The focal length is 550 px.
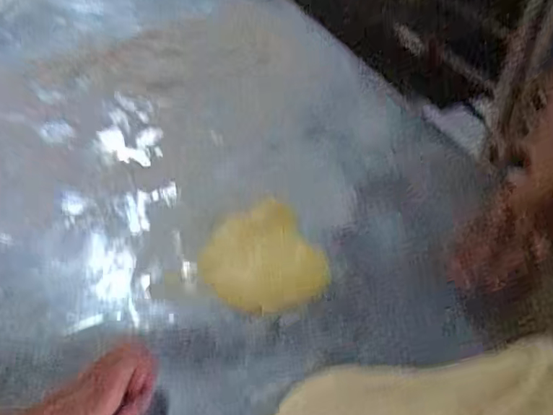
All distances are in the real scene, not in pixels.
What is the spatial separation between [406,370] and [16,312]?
401 mm

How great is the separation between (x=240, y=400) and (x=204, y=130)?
533 millimetres

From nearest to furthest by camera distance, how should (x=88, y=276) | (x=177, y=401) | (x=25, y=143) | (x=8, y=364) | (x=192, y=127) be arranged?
1. (x=177, y=401)
2. (x=8, y=364)
3. (x=88, y=276)
4. (x=25, y=143)
5. (x=192, y=127)

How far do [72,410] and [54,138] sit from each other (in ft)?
1.500

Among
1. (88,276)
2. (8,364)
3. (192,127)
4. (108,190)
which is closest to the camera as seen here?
(8,364)

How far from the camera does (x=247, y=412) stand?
470 millimetres

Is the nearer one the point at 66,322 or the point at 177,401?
the point at 177,401

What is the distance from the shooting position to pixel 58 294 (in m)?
0.578

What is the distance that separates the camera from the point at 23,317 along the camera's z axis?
1.818 ft

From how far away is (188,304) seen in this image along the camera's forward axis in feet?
1.790

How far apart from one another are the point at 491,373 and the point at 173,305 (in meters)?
0.308

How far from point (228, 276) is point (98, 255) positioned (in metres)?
0.165

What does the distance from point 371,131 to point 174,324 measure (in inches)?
19.29

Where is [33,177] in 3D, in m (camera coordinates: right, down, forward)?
(-0.347, -0.042, 0.779)

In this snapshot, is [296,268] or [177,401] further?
[296,268]

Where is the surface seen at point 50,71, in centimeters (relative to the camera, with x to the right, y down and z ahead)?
(-36.1, -21.6, 89.1)

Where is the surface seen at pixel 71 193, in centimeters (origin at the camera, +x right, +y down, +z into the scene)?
(-25.3, -1.7, 67.5)

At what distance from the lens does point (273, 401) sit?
0.478 meters

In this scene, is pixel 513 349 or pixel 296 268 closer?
pixel 513 349

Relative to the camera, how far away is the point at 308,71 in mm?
837

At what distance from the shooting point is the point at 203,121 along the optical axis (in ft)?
2.953

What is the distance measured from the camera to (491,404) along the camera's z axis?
462 mm

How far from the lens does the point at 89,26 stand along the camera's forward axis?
1.073 meters
